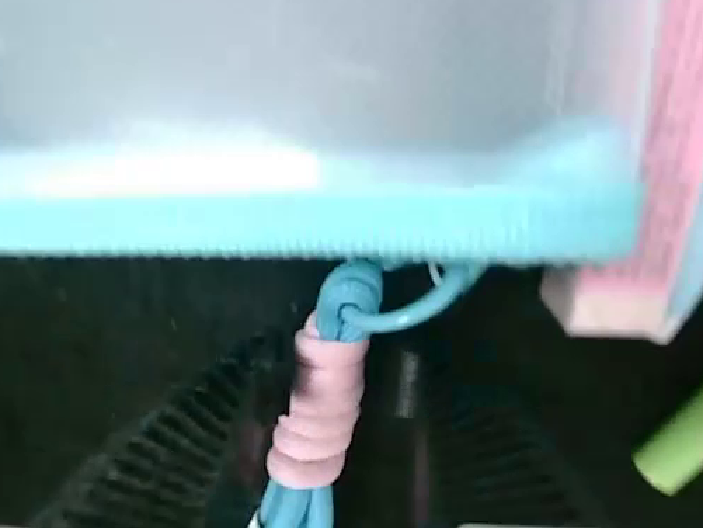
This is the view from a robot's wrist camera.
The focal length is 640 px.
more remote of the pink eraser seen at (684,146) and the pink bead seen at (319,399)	The pink bead
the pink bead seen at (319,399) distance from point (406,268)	30 millimeters
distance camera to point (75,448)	145 millimeters
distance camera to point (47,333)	133 millimeters
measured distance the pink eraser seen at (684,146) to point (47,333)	124 millimeters
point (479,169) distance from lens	111 millimeters
